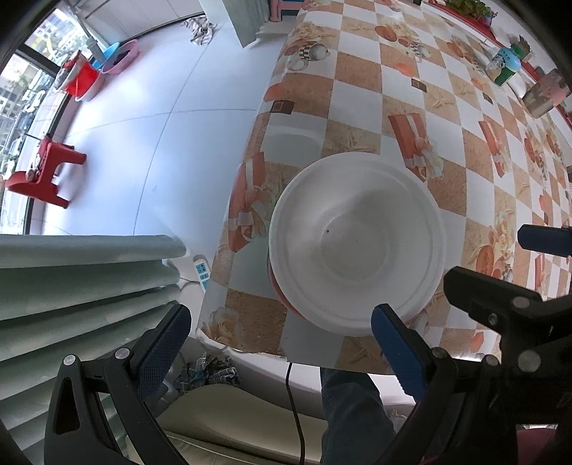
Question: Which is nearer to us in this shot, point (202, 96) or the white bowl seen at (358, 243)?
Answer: The white bowl seen at (358, 243).

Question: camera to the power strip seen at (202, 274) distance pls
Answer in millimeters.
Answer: About 776 millimeters.

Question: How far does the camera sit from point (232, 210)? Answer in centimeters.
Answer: About 21.9 centimeters.

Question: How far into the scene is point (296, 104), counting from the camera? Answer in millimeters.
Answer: About 207 millimeters.

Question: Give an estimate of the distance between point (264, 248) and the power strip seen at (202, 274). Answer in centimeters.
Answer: About 64.1 centimeters.

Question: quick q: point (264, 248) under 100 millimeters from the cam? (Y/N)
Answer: N.

